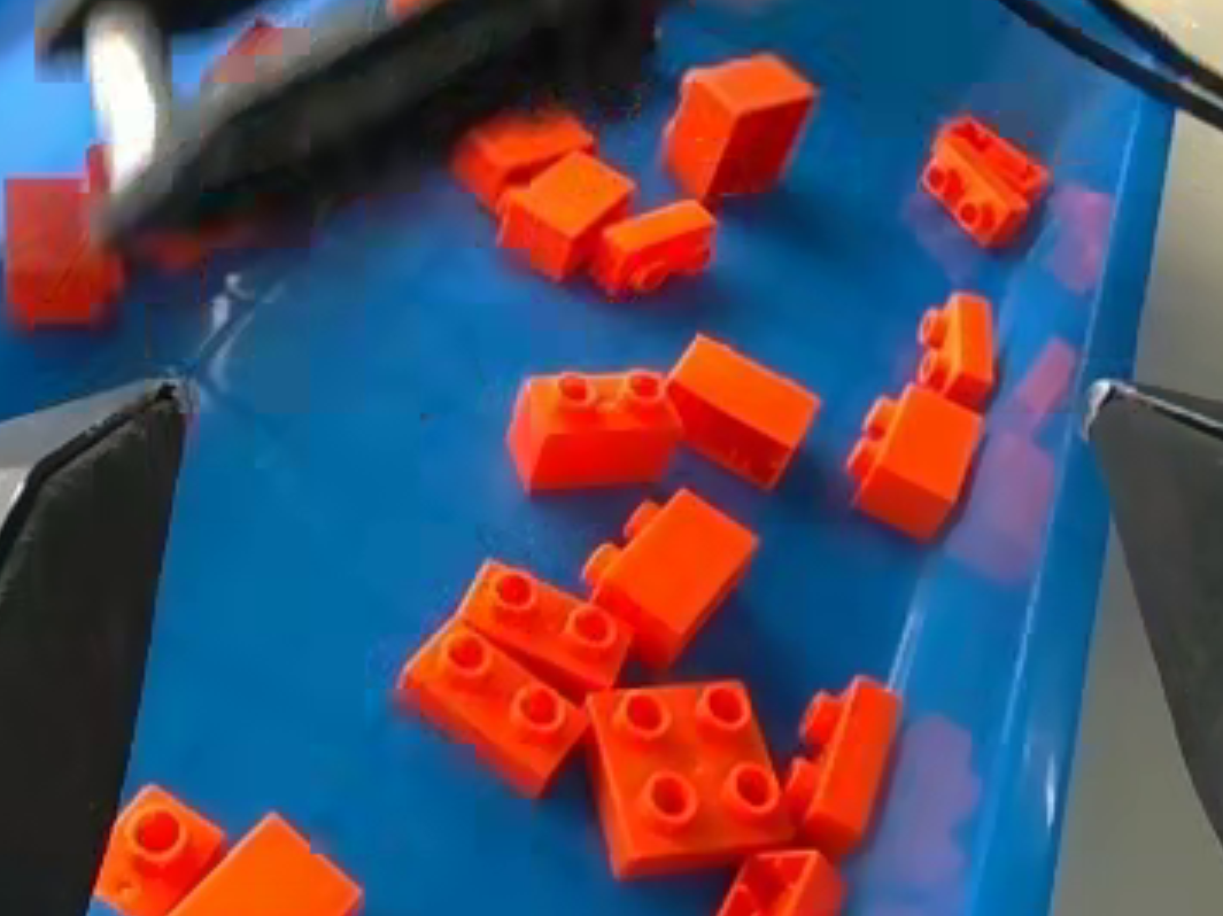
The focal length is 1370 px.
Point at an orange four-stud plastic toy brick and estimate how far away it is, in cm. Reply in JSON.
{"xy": [680, 752], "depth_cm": 22.3}
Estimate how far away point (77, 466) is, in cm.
8.2
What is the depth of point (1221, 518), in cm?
8.9
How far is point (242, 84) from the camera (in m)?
0.203
